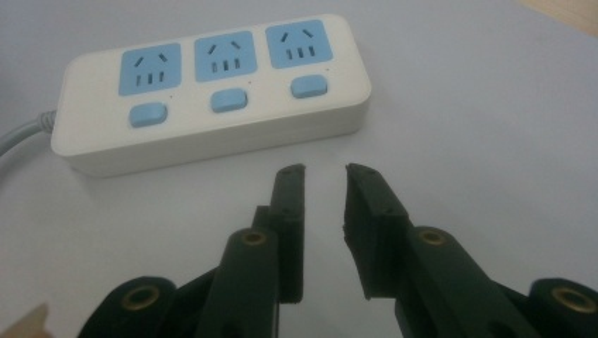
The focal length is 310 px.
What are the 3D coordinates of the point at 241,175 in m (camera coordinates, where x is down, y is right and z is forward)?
(0.004, -0.032, 0.174)

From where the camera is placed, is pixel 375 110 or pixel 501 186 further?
pixel 375 110

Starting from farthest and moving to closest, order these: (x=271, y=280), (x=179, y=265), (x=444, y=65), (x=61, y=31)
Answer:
(x=61, y=31) > (x=444, y=65) > (x=179, y=265) > (x=271, y=280)

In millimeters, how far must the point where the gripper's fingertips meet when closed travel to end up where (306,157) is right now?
67

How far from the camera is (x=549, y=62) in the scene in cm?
20.2

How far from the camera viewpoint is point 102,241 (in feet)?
0.525

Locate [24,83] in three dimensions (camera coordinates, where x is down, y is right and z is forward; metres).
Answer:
(-0.059, -0.189, 0.211)

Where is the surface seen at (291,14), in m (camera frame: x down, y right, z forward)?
(-0.116, -0.005, 0.231)

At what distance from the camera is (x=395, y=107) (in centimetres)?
19.1

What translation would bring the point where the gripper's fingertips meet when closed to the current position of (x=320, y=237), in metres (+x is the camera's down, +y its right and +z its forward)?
(0.029, 0.003, 0.045)

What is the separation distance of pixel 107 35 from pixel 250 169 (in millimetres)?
162

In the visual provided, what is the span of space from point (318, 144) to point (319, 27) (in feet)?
0.229

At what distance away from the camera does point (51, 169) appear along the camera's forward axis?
18.0cm

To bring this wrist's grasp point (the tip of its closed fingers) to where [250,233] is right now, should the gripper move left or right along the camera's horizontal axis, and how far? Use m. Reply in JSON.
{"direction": "left", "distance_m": 0.020}

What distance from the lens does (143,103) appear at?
0.162 m

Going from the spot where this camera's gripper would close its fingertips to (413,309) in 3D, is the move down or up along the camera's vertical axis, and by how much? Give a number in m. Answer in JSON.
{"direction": "down", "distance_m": 0.024}

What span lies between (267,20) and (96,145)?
0.147 meters

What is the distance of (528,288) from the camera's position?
0.468 feet

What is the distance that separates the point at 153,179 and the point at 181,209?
26mm

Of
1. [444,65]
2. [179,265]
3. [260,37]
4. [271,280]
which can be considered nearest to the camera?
[271,280]

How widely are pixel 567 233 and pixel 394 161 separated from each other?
0.300ft

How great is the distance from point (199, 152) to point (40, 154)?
10.4cm

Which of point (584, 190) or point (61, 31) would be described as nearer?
point (584, 190)

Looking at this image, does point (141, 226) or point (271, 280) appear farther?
point (141, 226)

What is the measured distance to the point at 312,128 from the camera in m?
0.169

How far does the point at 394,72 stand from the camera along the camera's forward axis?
203 millimetres

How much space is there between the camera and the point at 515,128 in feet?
0.593
